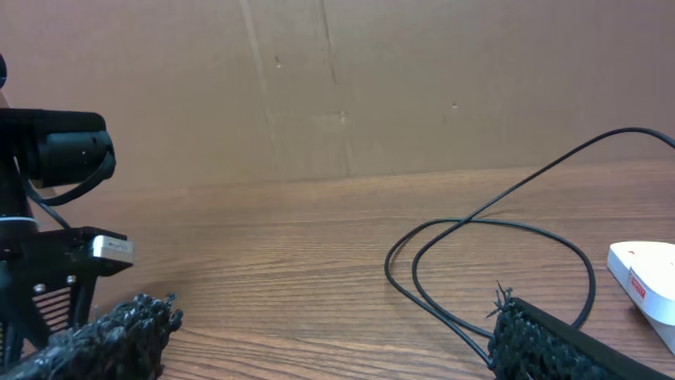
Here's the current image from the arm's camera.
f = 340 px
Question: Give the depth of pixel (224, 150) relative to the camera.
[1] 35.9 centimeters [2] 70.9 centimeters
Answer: [2] 70.9 centimeters

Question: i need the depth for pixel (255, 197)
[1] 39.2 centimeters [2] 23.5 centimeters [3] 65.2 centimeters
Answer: [3] 65.2 centimeters

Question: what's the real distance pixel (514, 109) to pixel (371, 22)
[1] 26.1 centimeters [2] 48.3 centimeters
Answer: [1] 26.1 centimeters

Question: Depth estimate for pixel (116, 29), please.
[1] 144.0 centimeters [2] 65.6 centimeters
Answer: [2] 65.6 centimeters

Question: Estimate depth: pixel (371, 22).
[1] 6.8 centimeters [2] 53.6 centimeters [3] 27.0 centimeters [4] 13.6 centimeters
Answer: [2] 53.6 centimeters

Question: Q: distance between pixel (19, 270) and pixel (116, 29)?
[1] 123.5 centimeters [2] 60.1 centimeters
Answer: [2] 60.1 centimeters

